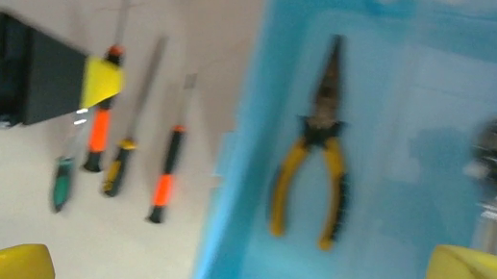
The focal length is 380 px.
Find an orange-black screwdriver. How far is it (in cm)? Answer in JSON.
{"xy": [177, 136], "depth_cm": 35.4}
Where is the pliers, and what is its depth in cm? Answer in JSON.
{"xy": [320, 126], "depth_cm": 28.6}
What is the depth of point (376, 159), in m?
0.276
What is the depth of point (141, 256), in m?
0.378
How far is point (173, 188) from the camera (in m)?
0.362
